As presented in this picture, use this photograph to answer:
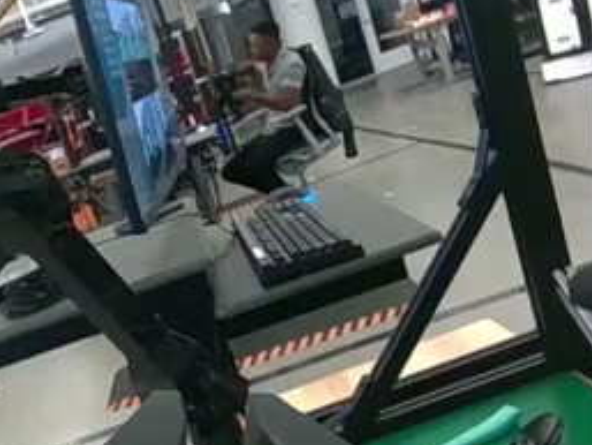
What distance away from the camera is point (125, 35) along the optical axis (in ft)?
3.914

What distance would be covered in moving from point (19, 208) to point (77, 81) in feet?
2.476

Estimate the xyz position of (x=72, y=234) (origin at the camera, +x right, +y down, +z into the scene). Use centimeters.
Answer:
(-18.8, 0.9, 61.2)

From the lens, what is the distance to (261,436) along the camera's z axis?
0.092 meters

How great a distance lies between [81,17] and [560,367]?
705mm

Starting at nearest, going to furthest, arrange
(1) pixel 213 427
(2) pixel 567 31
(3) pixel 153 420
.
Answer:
(3) pixel 153 420 < (1) pixel 213 427 < (2) pixel 567 31

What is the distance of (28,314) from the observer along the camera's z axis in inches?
43.55

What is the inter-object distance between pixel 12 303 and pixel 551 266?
0.798 meters

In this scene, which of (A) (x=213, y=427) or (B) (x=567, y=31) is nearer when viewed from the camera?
(A) (x=213, y=427)

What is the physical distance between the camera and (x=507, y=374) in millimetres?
799

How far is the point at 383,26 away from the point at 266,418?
557.8 cm

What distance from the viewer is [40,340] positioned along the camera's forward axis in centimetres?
107.7

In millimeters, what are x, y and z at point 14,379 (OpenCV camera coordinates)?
(-1532, 853, 3844)

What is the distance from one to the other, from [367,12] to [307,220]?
14.080 feet

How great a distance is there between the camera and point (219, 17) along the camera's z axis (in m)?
5.191

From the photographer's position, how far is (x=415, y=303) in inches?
30.52

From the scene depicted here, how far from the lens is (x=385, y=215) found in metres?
1.313

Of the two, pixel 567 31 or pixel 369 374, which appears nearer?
pixel 369 374

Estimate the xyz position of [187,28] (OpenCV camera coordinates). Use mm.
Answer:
(-746, -1301, 5125)

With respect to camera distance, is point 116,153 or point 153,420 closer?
point 153,420

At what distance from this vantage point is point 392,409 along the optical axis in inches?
31.02

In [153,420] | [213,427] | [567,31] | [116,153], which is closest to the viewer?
[153,420]

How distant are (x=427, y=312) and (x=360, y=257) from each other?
1.255 ft
